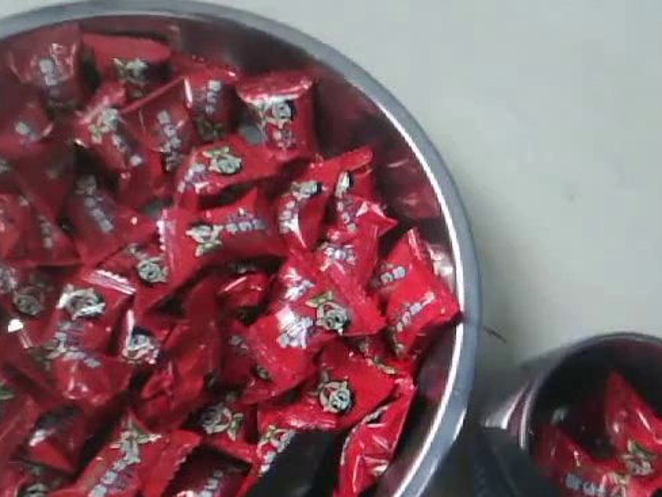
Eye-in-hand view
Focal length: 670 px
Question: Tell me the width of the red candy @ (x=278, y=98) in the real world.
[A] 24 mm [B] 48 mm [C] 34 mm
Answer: A

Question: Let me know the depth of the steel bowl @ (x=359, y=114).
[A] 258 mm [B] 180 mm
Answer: A

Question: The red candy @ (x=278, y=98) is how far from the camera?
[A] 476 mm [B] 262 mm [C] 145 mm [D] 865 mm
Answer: B

